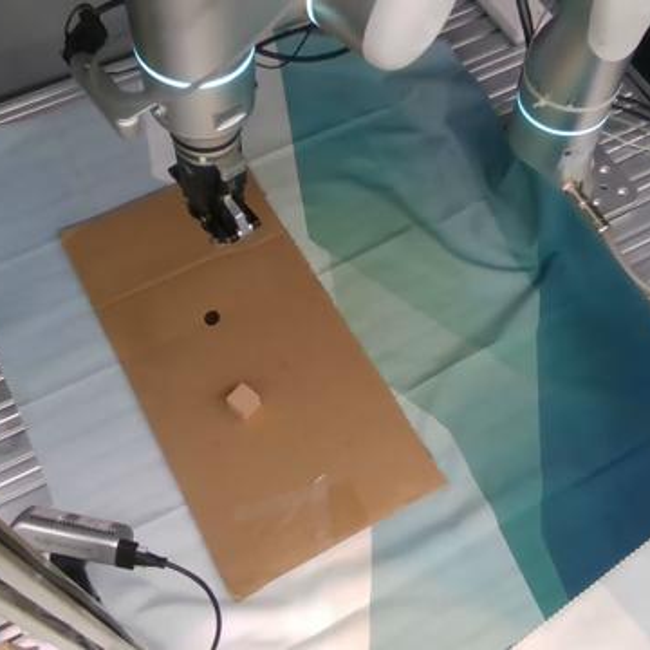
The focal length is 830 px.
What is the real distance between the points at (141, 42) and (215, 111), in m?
0.085
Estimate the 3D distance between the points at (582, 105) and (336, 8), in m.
0.500
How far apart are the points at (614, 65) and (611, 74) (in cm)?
1.5
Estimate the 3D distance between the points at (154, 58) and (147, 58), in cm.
1.2
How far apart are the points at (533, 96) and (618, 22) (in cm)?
16.9
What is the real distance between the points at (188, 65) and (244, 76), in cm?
6.2
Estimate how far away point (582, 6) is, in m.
0.912
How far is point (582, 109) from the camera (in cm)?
104.7
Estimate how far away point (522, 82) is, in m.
1.083
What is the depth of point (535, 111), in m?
1.078
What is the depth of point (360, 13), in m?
0.633
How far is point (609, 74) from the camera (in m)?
1.003
